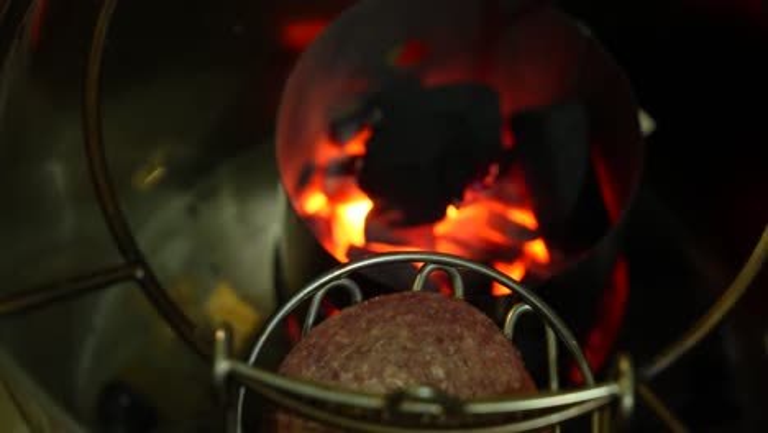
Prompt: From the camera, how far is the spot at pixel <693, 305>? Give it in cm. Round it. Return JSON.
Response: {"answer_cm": 56}

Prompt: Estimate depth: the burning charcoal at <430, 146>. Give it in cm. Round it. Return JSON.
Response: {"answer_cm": 54}

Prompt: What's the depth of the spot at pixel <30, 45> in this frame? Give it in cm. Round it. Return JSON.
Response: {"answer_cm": 50}

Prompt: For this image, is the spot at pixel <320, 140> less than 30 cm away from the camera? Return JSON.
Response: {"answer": false}

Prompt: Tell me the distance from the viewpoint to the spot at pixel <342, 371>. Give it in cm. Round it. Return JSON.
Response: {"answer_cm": 41}

